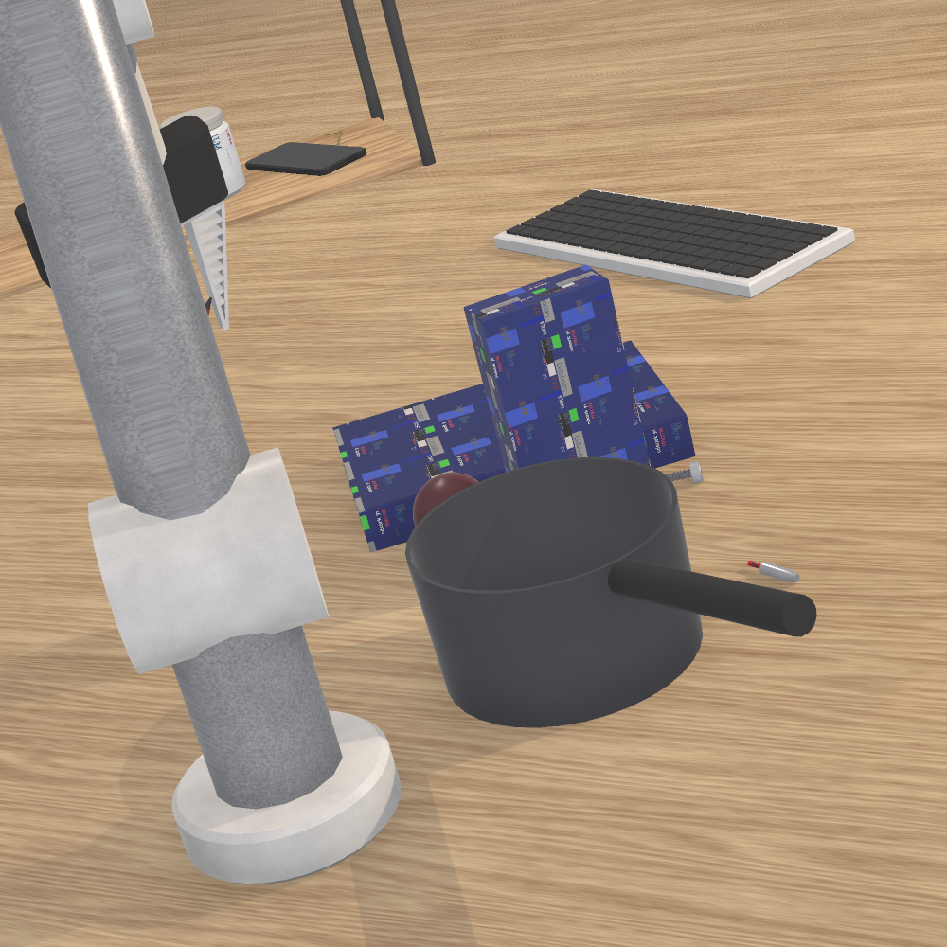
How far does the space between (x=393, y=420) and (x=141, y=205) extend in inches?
22.28

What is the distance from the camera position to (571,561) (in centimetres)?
138.4

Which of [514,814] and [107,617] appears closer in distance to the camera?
[514,814]

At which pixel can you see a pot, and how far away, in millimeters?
(584, 618), 1218 millimeters

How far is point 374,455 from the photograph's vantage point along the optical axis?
1592 millimetres

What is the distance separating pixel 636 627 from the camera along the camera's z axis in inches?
48.59

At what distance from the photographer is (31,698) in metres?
1.442

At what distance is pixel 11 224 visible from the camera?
2583mm

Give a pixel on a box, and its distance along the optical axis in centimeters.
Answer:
(557,371), 137.9 centimeters

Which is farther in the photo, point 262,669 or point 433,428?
point 433,428

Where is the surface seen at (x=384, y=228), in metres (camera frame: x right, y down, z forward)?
(-0.093, -0.257, 2.209)

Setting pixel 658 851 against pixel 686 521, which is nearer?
pixel 658 851

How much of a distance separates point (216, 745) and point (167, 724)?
203mm

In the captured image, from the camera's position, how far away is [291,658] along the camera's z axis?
1158 millimetres

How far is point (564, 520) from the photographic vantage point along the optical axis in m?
1.372

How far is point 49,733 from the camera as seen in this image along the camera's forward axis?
1.391 m

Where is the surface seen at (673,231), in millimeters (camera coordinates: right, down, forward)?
(185, -223, 1939)

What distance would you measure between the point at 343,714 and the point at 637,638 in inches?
7.12

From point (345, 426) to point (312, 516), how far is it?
0.092 m
